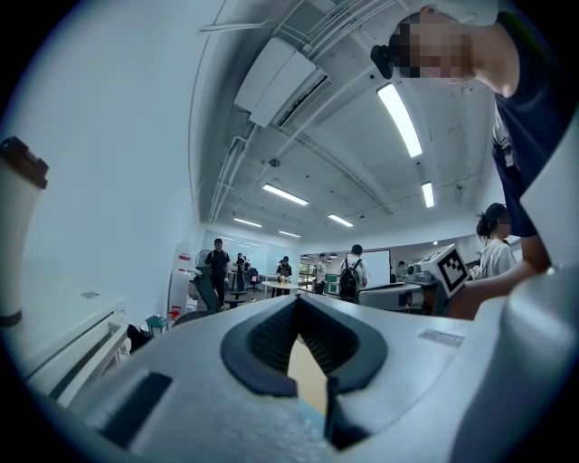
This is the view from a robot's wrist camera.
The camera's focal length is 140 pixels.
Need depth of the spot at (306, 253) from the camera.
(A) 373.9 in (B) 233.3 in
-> (B) 233.3 in
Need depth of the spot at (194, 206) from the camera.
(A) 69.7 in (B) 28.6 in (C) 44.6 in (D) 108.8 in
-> (D) 108.8 in
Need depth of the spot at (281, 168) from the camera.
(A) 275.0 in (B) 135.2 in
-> (B) 135.2 in
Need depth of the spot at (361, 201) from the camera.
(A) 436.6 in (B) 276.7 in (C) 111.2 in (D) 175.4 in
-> (D) 175.4 in
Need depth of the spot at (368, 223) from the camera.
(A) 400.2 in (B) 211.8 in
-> (B) 211.8 in
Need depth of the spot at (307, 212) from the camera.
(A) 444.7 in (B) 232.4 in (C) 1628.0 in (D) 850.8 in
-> (B) 232.4 in
